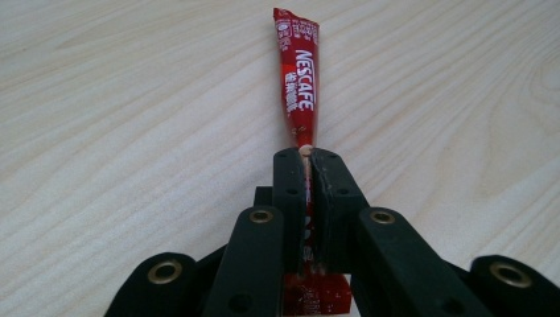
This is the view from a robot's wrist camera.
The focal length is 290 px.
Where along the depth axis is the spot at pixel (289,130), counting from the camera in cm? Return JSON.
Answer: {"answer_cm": 11.8}
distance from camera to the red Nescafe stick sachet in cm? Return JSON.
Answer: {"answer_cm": 12.1}
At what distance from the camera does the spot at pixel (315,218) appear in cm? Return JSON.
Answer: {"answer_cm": 9.3}
